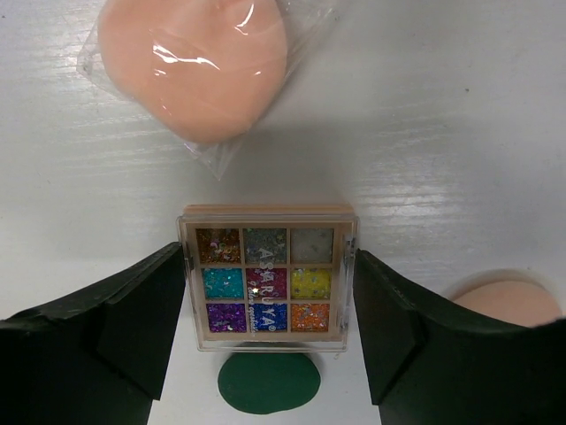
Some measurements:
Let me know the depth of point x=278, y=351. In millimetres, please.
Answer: 171
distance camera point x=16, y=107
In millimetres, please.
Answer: 125
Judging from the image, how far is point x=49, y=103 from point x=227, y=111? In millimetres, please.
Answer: 67
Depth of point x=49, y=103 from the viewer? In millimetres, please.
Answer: 124
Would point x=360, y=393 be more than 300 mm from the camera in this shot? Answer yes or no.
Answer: no
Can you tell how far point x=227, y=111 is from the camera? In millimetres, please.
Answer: 114
